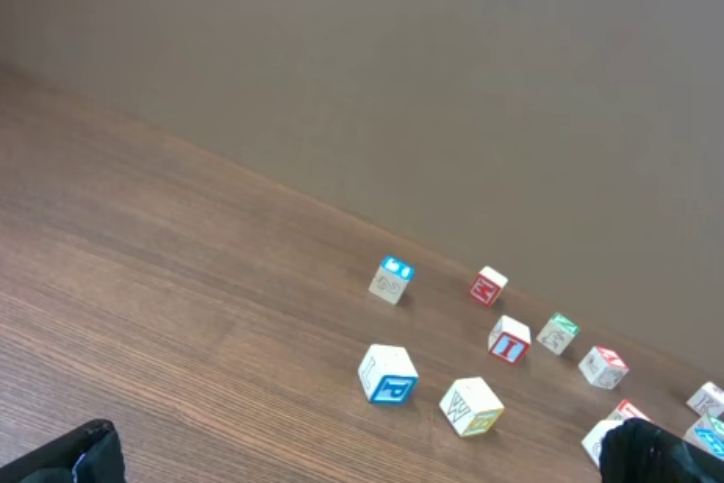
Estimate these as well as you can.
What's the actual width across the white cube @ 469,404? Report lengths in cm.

The white cube @ 469,404 has a width of 4.2 cm.

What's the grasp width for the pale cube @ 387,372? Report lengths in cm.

The pale cube @ 387,372 is approximately 4.2 cm in width.

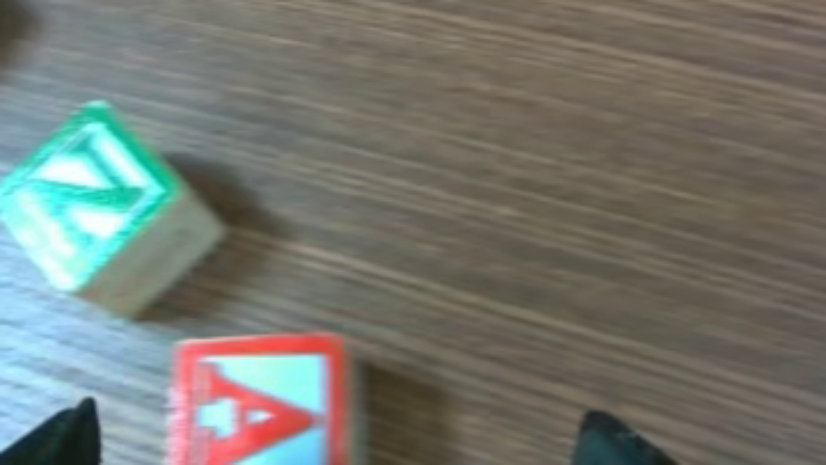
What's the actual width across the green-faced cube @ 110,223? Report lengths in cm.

The green-faced cube @ 110,223 has a width of 4.0 cm.

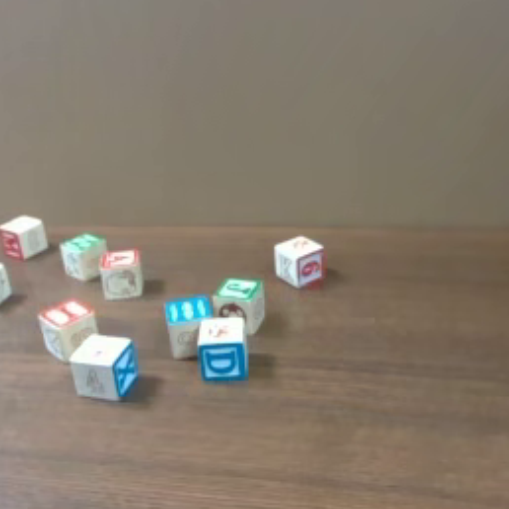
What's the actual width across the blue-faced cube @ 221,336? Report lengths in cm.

The blue-faced cube @ 221,336 has a width of 3.2 cm.

